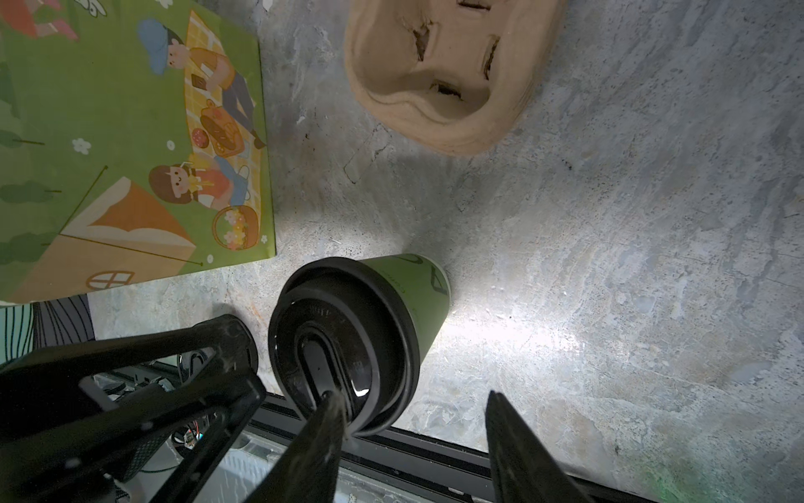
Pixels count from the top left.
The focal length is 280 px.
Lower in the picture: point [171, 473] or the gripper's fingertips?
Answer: In the picture, point [171, 473] appears lower than the gripper's fingertips.
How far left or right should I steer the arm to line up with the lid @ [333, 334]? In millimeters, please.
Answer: For the fingers to line up with the lid @ [333, 334], the hand should shift 36 mm to the left.
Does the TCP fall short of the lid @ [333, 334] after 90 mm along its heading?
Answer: No.
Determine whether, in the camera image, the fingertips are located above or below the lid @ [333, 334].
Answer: The fingertips appear below the lid @ [333, 334] in the camera image.
